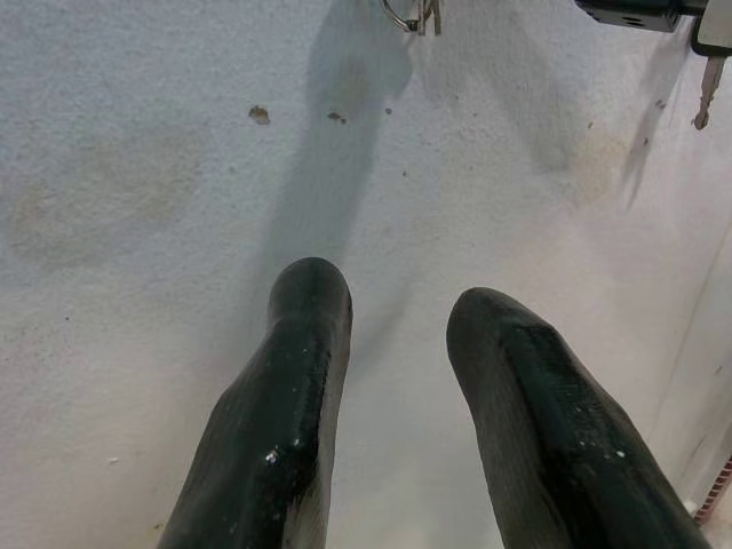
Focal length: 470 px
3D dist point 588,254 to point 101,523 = 37 centimeters.
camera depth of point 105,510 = 24 centimeters.
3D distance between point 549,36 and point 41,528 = 37 centimeters.
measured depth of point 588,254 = 37 centimeters.
